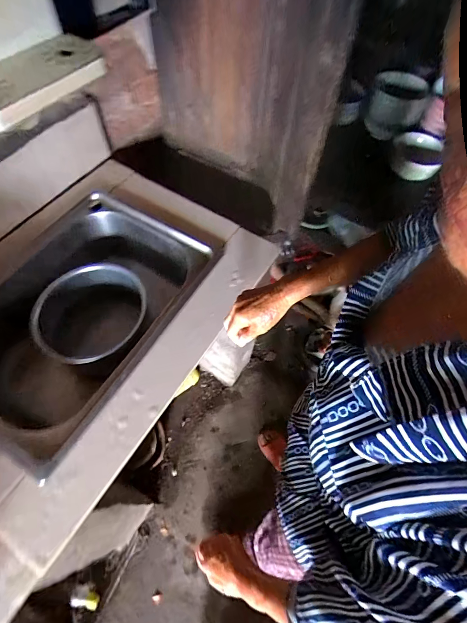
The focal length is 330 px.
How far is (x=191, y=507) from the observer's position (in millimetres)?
1096

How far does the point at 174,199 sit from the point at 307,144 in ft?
1.115

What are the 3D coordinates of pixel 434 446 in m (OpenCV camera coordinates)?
(0.093, 0.062, 0.154)

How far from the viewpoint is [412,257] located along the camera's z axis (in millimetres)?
233

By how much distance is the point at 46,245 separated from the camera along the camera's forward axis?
2.444 ft

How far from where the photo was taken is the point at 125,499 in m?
1.075

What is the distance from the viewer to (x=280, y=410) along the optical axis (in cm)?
128.4

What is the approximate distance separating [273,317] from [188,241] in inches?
12.43

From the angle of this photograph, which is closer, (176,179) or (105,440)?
(105,440)

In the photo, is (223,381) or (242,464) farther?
(223,381)

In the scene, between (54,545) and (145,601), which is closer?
(54,545)

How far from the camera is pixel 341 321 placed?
11.02 inches

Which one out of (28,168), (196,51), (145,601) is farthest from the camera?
(145,601)

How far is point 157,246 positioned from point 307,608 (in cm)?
67.1

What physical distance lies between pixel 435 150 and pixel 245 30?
586 mm

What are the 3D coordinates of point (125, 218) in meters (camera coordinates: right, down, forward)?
(-0.248, -0.212, 0.764)

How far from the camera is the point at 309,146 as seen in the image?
577 mm

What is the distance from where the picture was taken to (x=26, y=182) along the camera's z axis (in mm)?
725

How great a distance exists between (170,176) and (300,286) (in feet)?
2.698

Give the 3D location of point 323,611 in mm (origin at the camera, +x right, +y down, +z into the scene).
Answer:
(77, 257, 286)

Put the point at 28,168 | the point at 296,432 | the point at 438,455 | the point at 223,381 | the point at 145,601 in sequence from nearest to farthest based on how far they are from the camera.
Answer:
the point at 438,455 < the point at 296,432 < the point at 28,168 < the point at 145,601 < the point at 223,381

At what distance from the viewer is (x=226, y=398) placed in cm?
130.8

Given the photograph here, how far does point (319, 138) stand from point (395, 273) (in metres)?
0.404
